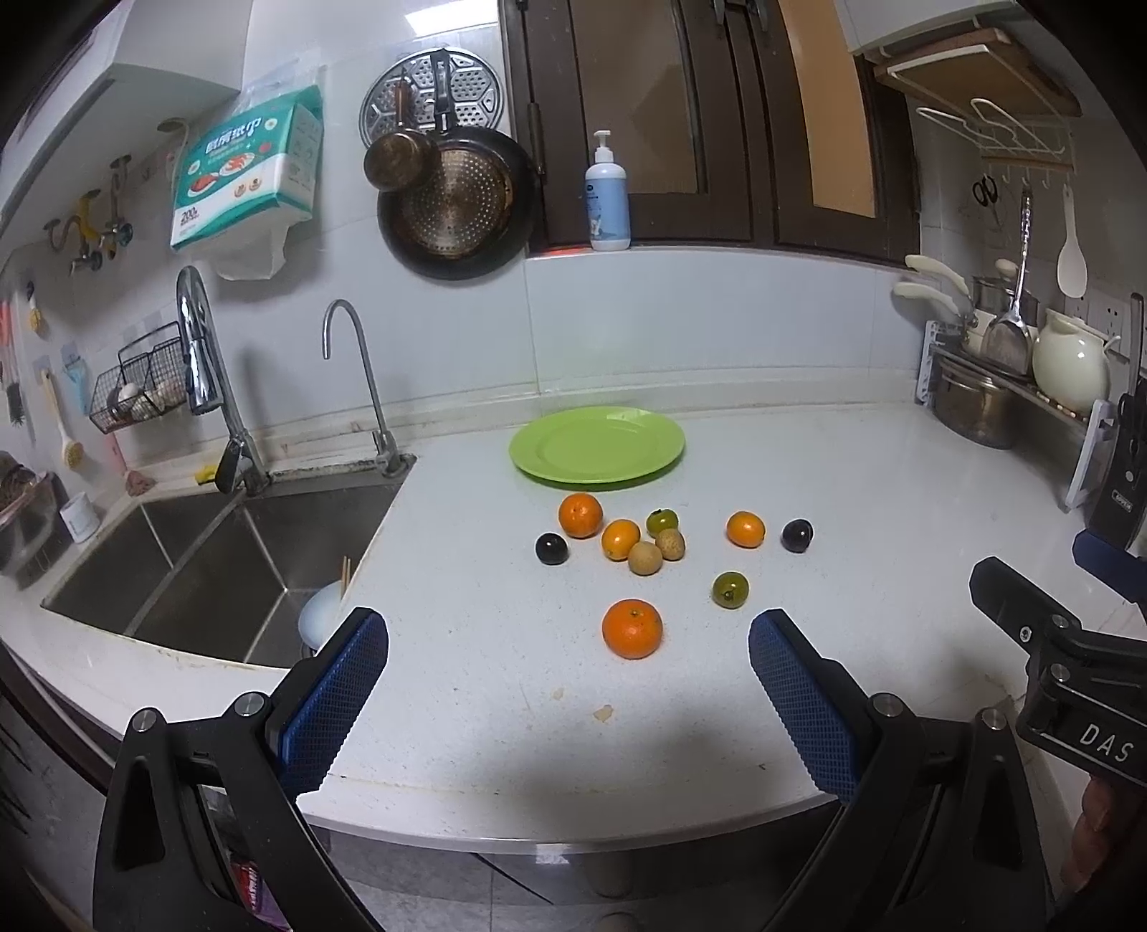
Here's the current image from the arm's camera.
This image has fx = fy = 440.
What is the distance between the big orange at pixel (631, 626) and the soap bottle at pixel (607, 192), measured point to point?
Answer: 0.553 metres
Estimate the big orange at pixel (631, 626)'s real width, not how big it looks in the image.
Answer: 0.040 metres
How much is the distance from the green plate at pixel (583, 444) to the dark fruit at pixel (551, 548)?
Answer: 0.233 metres
Can you tell how far the green plate at pixel (583, 444) is from the camera?
Answer: 0.577 metres
Which is nearer to us in this shot, the big orange at pixel (631, 626) or the soap bottle at pixel (607, 192)?
Answer: the big orange
